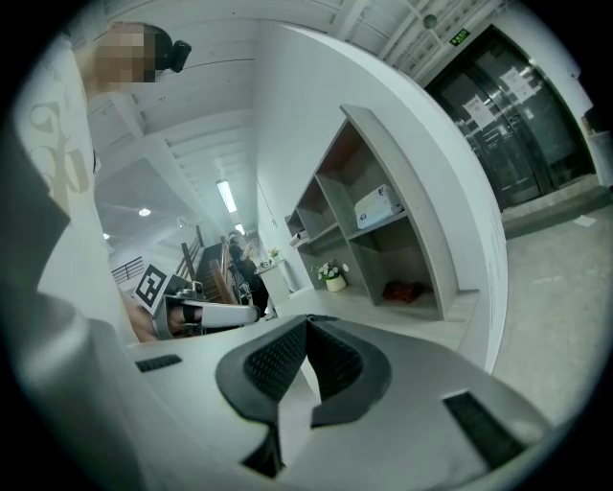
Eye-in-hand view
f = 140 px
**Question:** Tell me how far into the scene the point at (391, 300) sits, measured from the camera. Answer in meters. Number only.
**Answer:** 0.5

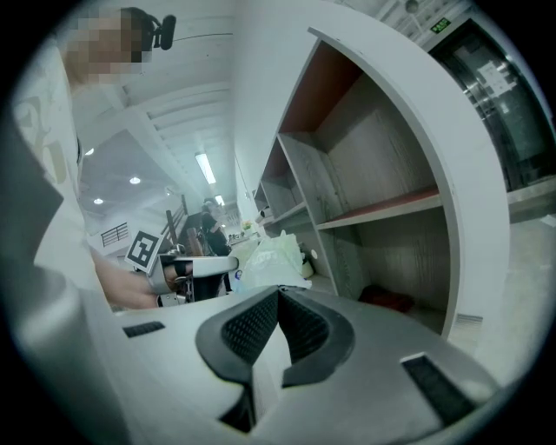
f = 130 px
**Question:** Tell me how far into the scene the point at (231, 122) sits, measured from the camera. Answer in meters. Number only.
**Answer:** 1.7

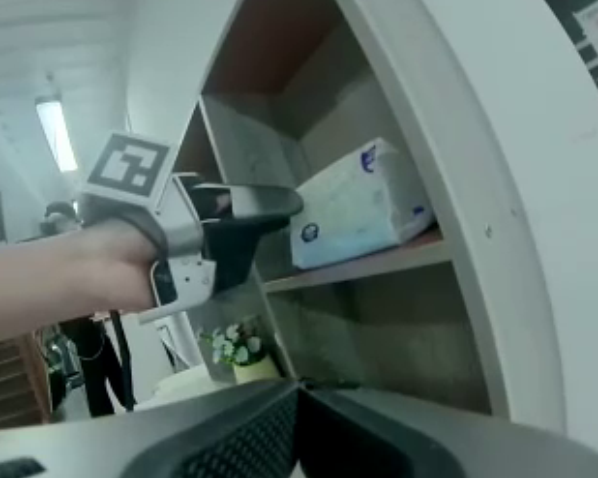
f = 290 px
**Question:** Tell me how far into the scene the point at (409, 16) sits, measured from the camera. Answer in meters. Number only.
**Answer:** 0.2

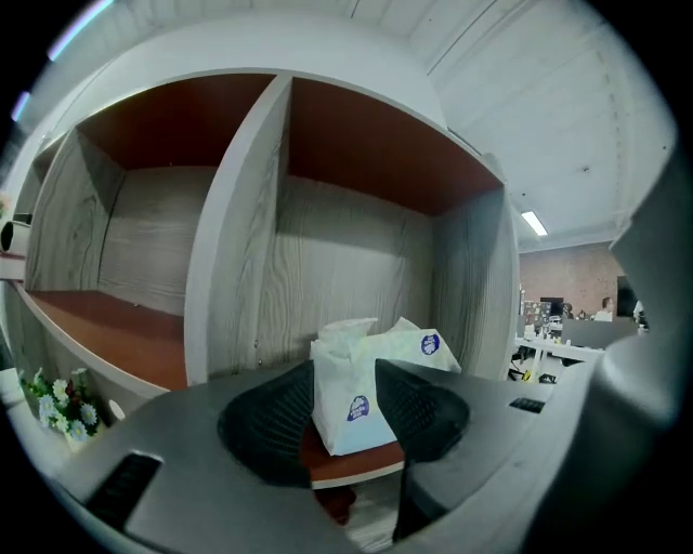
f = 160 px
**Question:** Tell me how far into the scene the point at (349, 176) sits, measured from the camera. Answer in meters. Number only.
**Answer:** 0.2

